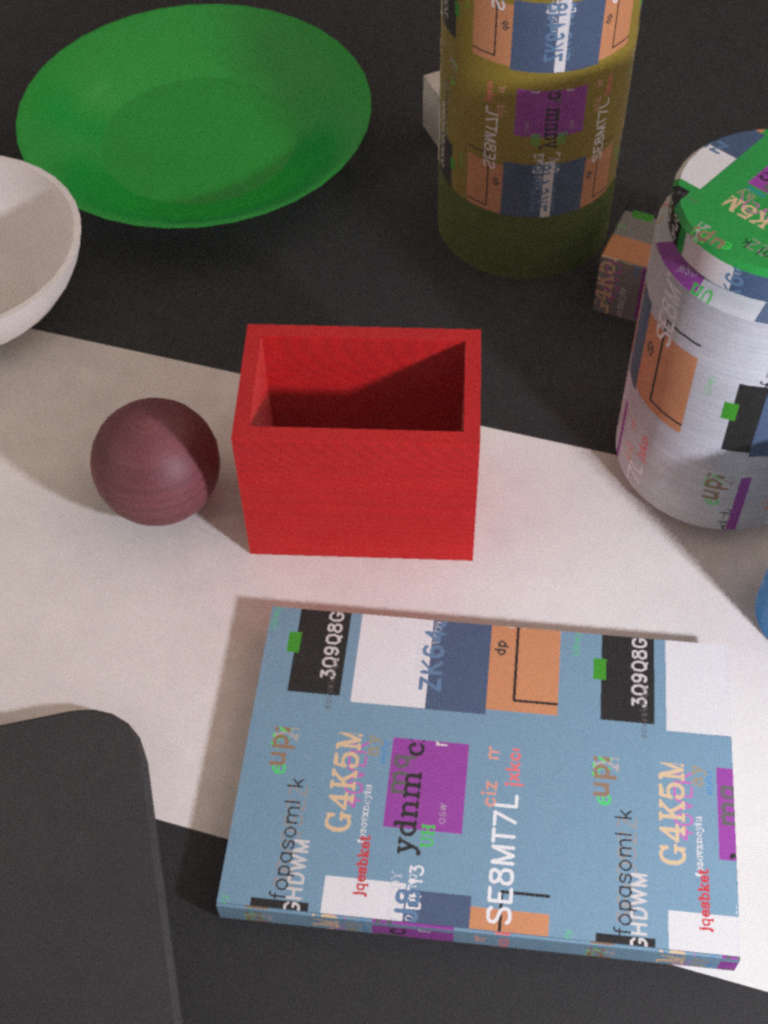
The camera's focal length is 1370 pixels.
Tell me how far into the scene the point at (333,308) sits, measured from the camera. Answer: Roughly 673 mm
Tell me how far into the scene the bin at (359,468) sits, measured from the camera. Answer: Roughly 535 mm
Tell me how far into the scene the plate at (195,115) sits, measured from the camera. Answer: Roughly 757 mm
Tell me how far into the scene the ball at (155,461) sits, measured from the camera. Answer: Roughly 555 mm
